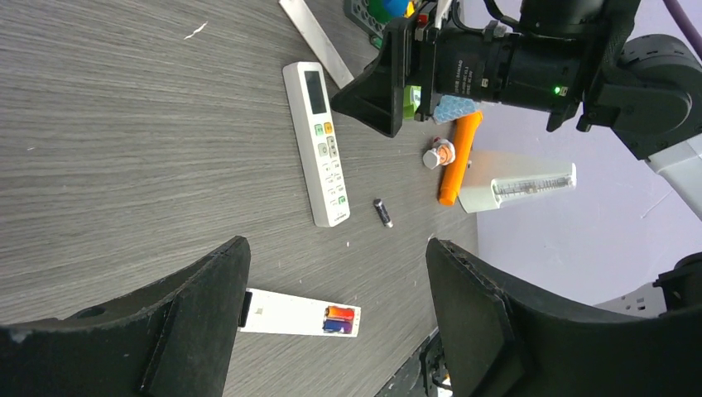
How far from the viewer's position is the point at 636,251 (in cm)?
70.3

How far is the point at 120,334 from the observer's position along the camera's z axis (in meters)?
0.060

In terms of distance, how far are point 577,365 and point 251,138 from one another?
0.264 m

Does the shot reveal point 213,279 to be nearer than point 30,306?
Yes

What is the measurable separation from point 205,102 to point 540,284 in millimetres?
813

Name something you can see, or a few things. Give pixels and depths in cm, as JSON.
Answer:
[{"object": "grey wood-grain table", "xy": [124, 124], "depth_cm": 20.5}, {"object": "tiny blackish cylindrical battery", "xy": [382, 212], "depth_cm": 44.0}]

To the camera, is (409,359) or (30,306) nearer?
(30,306)

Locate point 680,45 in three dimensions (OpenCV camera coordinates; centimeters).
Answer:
(23.9, -11.1, 25.7)

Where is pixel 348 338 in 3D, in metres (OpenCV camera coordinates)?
(-0.003, 0.149, 0.383)

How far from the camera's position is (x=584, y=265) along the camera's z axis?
0.755 meters

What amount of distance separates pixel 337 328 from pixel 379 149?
0.225 meters

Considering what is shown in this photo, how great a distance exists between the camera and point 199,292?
3.65 inches

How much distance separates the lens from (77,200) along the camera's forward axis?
0.607 ft

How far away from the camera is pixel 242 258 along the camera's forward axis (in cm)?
13.2

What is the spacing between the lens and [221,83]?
0.856 ft

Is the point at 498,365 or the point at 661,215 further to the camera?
the point at 661,215

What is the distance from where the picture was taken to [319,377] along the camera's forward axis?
341 mm

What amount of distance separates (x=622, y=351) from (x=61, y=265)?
0.738ft
